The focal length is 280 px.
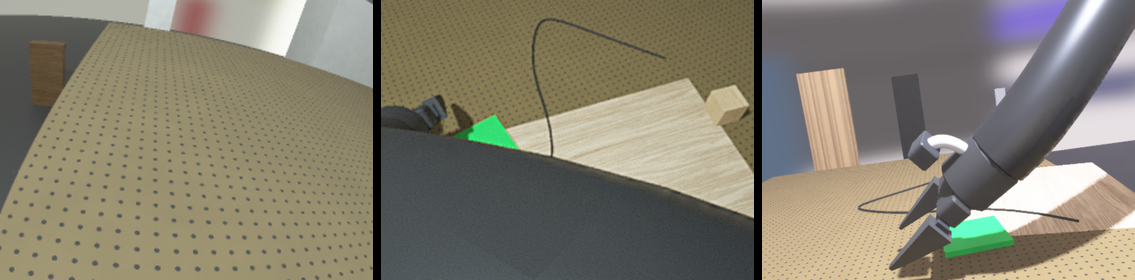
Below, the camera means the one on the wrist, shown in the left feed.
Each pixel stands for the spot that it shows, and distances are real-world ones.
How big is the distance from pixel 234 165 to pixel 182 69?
20.5 cm

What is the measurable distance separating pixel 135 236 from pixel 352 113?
0.450m

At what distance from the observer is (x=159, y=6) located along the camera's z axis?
1628 millimetres

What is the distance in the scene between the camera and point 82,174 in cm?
19.5

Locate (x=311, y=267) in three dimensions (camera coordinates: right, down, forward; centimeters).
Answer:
(8.8, 9.0, 16.8)

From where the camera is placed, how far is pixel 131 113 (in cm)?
27.5

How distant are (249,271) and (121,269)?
7.9 centimetres

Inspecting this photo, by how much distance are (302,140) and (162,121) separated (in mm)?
166

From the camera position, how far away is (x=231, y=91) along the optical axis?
14.71 inches

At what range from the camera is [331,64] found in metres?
1.551

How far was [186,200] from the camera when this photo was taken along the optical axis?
199 mm

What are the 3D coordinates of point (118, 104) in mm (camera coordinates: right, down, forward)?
(-71, -37, 284)

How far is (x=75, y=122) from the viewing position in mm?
243

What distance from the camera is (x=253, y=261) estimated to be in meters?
0.166

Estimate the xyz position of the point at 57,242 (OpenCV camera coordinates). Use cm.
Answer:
(-7.7, 6.0, 14.6)

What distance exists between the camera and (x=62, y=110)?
0.253 meters
